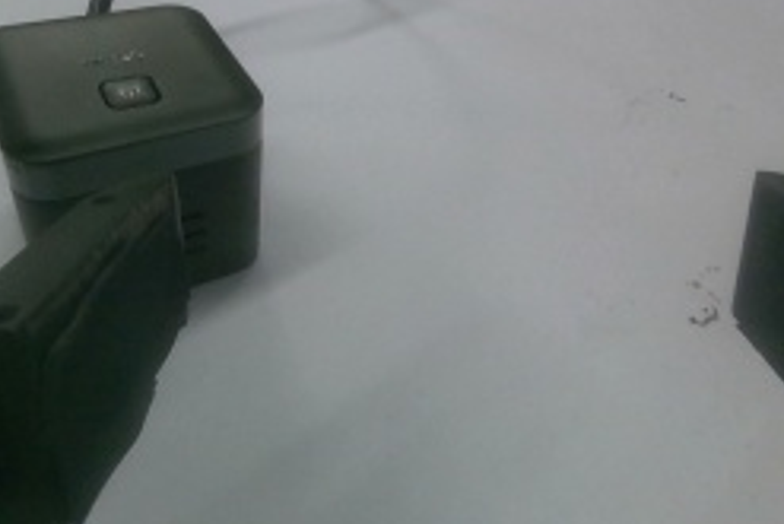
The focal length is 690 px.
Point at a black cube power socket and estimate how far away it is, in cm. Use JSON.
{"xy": [125, 96], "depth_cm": 16.2}
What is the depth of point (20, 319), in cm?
6.1
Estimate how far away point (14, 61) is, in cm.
16.9
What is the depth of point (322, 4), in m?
0.330
